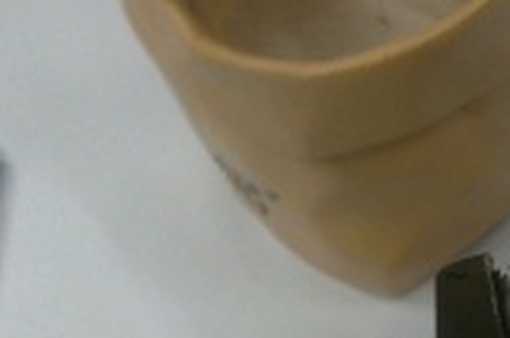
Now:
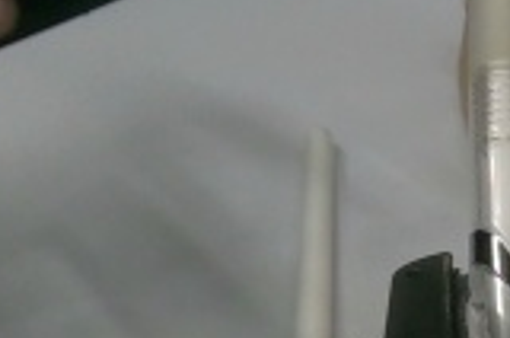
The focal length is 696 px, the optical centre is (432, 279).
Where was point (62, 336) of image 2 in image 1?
out of view
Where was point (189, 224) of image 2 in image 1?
out of view
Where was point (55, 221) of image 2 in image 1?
out of view
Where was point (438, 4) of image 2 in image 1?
out of view
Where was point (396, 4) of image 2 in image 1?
out of view
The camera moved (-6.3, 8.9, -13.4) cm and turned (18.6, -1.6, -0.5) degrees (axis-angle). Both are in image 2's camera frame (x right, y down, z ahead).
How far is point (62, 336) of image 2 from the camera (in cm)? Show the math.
Match in image 1: out of view, so can't triangulate
Depth ≈ 25.7 cm
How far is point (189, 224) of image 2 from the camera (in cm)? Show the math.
Match in image 1: out of view, so can't triangulate
Depth ≈ 29.3 cm
